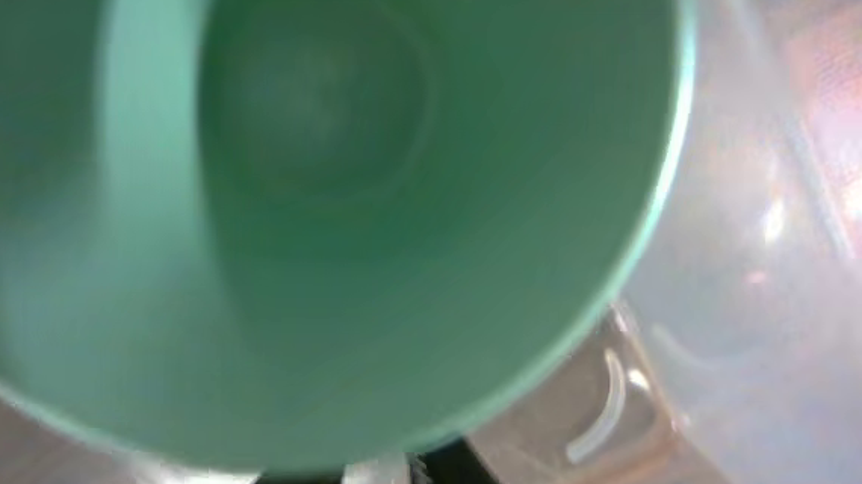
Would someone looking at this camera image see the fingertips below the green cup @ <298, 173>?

Yes

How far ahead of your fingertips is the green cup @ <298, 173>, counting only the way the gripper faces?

Around 6 centimeters

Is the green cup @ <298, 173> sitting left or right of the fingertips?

Left

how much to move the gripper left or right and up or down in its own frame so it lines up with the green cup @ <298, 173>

Left 2 centimeters; up 3 centimeters

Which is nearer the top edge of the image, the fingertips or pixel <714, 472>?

The fingertips

